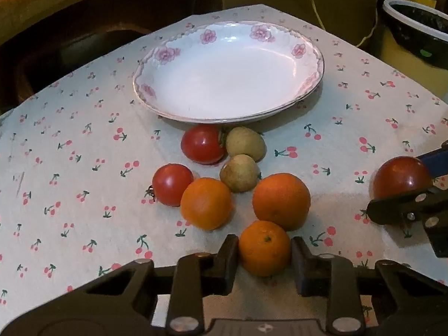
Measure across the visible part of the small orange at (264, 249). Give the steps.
Real size ≈ 3.1 cm
Edges: (264, 221), (264, 277)
Size in the image = 277 - 221 = 56 px
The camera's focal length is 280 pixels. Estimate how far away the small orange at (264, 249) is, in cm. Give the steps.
Depth = focal length × real size / size in the image = 280 × 3.1 / 56 = 15.5 cm
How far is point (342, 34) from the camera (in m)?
0.564
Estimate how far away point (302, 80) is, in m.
0.248
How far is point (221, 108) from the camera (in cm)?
24.0
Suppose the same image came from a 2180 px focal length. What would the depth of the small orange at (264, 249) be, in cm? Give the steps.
Depth = focal length × real size / size in the image = 2180 × 3.1 / 56 = 120.7 cm
